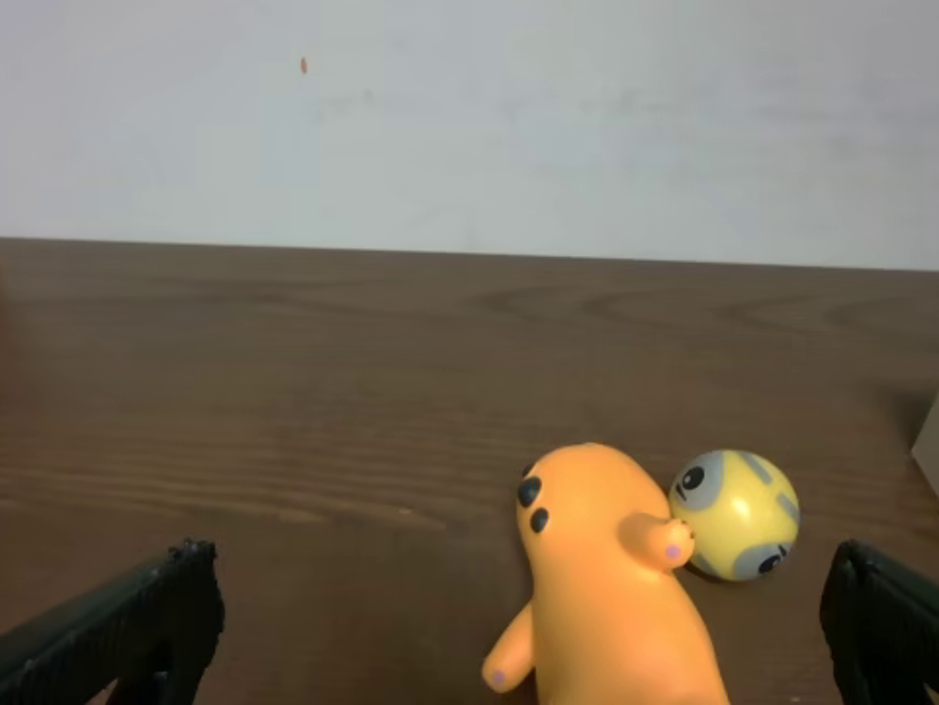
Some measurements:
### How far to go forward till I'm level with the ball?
Around 0.141 meters forward.

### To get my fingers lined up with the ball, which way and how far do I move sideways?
0.095 meters to the right, roughly.

